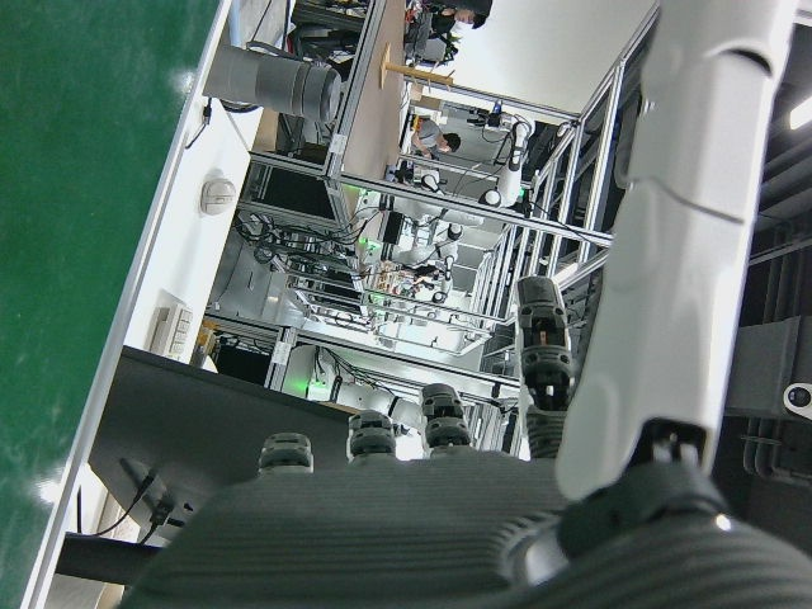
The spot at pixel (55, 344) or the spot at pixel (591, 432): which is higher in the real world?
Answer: The spot at pixel (591, 432)
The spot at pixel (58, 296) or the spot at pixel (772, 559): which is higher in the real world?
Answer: The spot at pixel (772, 559)
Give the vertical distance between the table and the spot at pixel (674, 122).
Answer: 14.7 centimeters
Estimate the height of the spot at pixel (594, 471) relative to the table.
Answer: 14.7 centimeters
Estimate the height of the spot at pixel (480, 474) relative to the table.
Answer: 13.7 centimeters
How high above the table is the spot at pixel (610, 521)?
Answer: 14.9 centimeters
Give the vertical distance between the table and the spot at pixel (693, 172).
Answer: 15.0 centimeters
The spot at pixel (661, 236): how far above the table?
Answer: 14.8 centimeters
